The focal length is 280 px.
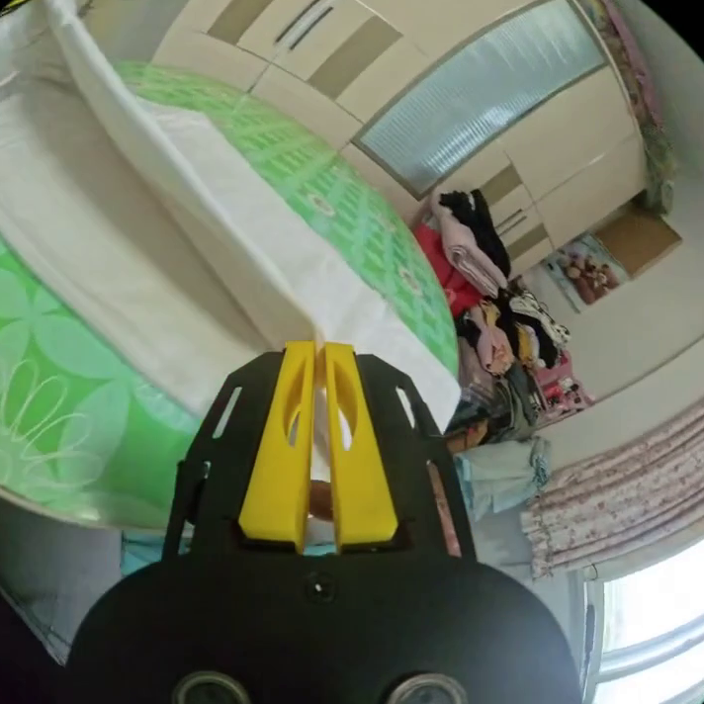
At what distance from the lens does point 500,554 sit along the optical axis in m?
1.314

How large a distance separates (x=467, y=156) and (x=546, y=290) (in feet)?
4.151

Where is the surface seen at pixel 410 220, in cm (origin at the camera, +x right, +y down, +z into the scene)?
(35.0, -77.9, 155.5)

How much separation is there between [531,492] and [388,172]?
76.52 inches

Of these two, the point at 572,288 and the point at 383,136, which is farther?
the point at 572,288

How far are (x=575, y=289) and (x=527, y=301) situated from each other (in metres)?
0.689

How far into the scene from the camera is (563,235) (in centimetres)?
164.9

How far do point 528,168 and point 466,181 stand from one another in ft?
1.346

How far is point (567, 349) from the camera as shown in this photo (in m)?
1.720

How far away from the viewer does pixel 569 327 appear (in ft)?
5.748

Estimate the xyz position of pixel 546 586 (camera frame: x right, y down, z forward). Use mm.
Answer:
(1191, 1316, 1040)

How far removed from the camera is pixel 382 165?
1.291 m

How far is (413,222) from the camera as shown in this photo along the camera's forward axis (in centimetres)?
157.0

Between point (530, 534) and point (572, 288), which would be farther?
point (572, 288)

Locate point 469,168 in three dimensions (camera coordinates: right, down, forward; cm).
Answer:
(64.6, -101.0, 129.9)

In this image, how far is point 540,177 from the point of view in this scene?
4.262 feet

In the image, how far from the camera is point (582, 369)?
160.4cm

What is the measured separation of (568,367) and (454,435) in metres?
0.980

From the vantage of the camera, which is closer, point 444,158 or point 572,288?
point 444,158

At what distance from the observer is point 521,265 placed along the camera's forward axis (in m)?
1.868
